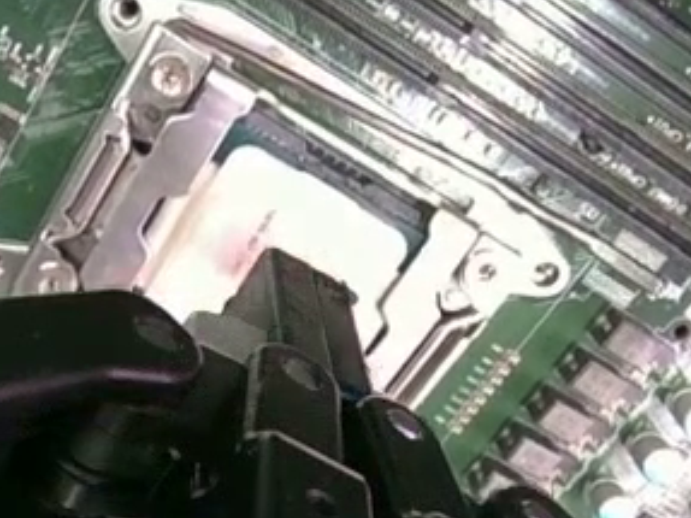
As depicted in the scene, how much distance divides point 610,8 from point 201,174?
0.078m

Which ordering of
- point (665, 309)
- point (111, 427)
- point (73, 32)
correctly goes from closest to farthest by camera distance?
point (111, 427)
point (73, 32)
point (665, 309)

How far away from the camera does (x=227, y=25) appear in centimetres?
17.4

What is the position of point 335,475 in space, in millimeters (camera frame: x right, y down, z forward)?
(-1, 22, 97)

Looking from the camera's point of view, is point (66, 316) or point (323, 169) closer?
point (66, 316)

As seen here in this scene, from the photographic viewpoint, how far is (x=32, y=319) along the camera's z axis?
0.098 m

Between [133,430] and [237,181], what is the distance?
0.081m

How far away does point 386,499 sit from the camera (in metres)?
0.108

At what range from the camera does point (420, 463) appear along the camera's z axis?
0.119 meters

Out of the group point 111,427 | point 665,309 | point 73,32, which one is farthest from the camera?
point 665,309

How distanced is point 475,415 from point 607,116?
0.067 m

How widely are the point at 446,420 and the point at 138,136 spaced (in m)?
0.089

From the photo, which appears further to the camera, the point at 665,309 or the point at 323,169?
the point at 665,309

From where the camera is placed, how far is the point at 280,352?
0.405 feet

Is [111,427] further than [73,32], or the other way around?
[73,32]

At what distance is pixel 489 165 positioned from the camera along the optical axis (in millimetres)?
187

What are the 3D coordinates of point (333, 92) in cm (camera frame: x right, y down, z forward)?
(-0.3, -3.0, 17.9)

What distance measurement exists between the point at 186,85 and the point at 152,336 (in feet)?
0.245

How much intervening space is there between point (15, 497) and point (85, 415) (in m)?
0.012

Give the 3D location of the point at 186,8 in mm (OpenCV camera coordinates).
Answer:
(-29, -44, 172)

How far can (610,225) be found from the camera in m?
0.194

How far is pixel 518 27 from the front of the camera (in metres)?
0.178

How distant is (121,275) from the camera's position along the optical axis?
182mm
